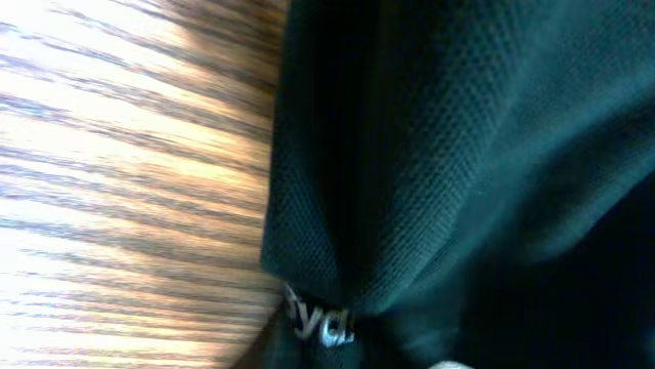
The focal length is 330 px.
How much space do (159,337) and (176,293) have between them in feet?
0.074

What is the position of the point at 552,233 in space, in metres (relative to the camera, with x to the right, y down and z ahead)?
(0.059, 0.013, 0.087)

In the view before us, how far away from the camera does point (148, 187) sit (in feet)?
0.227

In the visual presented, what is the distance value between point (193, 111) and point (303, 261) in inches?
1.41

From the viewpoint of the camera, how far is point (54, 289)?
8.1cm

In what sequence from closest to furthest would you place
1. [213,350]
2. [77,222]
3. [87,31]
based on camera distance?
[87,31] < [77,222] < [213,350]

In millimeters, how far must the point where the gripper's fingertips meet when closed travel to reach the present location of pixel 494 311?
56

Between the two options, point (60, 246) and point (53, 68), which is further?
point (60, 246)

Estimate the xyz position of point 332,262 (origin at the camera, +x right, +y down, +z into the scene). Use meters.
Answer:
(0.001, 0.016, 0.067)

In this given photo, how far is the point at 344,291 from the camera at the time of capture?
6.7 cm

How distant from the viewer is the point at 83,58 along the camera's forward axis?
0.173 ft

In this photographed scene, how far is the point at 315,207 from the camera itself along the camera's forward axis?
0.062m

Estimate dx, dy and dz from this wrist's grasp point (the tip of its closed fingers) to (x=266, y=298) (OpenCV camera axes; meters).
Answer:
(-0.018, 0.001, 0.007)

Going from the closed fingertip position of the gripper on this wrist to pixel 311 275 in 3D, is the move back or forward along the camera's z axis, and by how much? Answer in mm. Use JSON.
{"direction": "back", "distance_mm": 27}

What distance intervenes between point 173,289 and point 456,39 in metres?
0.089

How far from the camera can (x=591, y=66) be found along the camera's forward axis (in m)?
0.060

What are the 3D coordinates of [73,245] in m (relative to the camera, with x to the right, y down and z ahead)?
(-0.058, 0.014, 0.074)

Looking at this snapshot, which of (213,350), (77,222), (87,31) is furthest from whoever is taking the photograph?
(213,350)

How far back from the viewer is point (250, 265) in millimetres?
91

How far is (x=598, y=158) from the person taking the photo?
76 mm

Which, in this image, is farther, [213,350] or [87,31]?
[213,350]

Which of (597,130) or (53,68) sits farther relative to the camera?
(597,130)

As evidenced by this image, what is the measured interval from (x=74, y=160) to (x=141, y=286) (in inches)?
1.57

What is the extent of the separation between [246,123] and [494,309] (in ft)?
0.313

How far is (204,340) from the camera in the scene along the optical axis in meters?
0.109

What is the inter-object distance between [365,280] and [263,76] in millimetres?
42

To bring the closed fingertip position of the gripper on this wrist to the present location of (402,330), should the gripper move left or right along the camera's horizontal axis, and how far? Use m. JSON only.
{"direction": "right", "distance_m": 0.023}
